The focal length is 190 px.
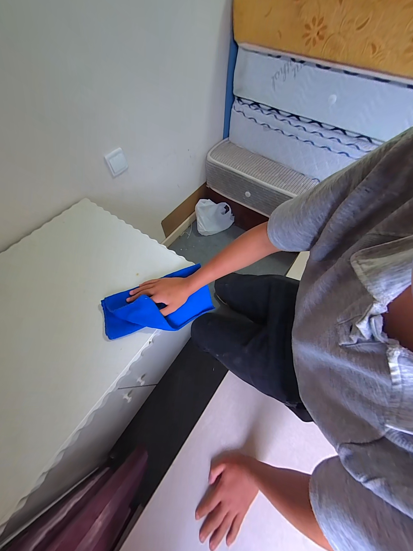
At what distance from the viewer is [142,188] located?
108.2cm

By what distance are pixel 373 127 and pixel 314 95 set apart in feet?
1.087

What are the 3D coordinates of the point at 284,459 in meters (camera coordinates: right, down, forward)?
(0.203, 0.476, 0.481)

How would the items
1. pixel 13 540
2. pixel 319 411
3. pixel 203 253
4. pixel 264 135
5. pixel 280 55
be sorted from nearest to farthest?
pixel 319 411
pixel 13 540
pixel 280 55
pixel 264 135
pixel 203 253

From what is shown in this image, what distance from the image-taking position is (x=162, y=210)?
1.229m

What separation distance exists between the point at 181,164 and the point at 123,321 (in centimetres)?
101.4

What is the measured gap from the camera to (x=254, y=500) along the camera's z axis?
43.0cm

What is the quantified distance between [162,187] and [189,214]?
1.020 feet

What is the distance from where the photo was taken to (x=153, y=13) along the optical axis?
51.7cm

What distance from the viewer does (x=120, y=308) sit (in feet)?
1.592

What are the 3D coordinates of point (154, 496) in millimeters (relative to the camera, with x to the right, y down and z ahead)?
(-127, 542, 455)

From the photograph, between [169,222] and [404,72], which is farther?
[169,222]

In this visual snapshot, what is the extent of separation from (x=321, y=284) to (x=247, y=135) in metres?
1.253

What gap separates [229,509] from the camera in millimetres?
418

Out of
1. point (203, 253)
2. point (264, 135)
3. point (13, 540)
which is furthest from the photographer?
point (203, 253)

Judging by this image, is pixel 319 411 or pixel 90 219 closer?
pixel 319 411

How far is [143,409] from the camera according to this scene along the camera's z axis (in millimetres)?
1001

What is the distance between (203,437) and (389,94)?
4.769 ft

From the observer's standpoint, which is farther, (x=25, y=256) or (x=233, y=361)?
(x=25, y=256)

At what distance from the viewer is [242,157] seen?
118.1cm

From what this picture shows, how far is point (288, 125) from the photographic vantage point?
38.27 inches

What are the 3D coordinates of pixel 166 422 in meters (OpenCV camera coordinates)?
(-0.213, 0.782, 0.983)

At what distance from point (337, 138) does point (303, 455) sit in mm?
1251
